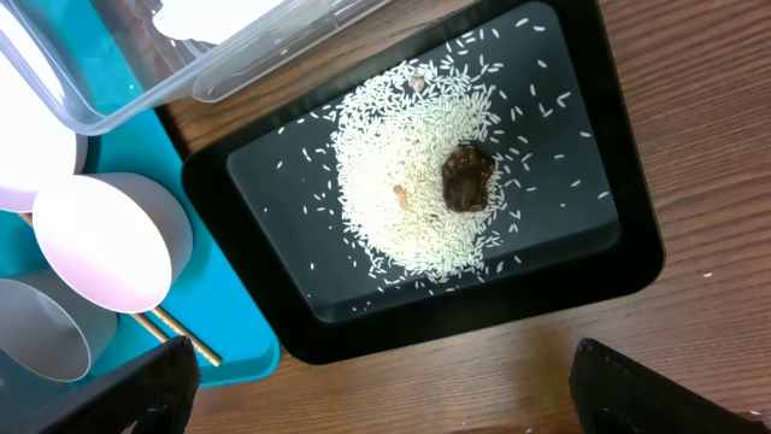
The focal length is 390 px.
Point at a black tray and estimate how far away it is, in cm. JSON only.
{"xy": [584, 246], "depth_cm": 26.7}
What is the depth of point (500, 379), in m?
0.33
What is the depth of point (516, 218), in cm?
26.9
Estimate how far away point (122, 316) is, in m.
0.40
